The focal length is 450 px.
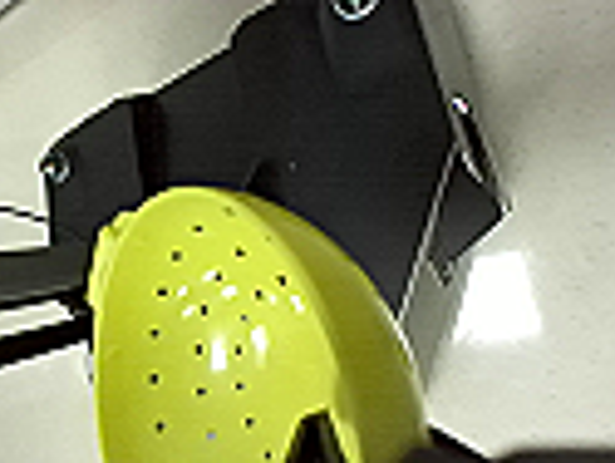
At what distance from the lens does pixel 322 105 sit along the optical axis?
0.49 meters

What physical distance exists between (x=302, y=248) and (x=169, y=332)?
3.17 inches

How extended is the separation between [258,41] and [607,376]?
652 mm

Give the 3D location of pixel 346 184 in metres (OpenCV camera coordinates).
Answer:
(0.041, -0.049, 0.469)

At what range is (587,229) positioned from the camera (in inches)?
25.12

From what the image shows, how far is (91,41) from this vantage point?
107.4 cm

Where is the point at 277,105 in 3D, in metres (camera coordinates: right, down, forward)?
(-0.035, -0.147, 0.518)

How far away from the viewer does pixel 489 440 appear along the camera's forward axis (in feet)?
2.25

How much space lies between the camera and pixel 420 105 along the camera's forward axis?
440 mm

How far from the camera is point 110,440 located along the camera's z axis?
0.17m

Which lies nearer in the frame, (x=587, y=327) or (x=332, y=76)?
(x=332, y=76)

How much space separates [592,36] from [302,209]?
493 mm

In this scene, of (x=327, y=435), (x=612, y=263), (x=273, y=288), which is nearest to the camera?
(x=327, y=435)

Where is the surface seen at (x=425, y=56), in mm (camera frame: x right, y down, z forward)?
(116, -173, 441)

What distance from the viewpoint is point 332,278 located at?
0.478 feet

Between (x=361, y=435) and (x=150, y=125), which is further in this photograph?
(x=150, y=125)

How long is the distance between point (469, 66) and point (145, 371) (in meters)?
0.68

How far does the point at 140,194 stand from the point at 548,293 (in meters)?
0.61

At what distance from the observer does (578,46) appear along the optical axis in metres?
0.64

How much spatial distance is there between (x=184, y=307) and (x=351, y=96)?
0.35m

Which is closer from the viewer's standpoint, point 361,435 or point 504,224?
point 361,435

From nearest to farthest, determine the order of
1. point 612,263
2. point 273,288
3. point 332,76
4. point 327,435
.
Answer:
point 327,435
point 273,288
point 332,76
point 612,263

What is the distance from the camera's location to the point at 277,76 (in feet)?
1.71
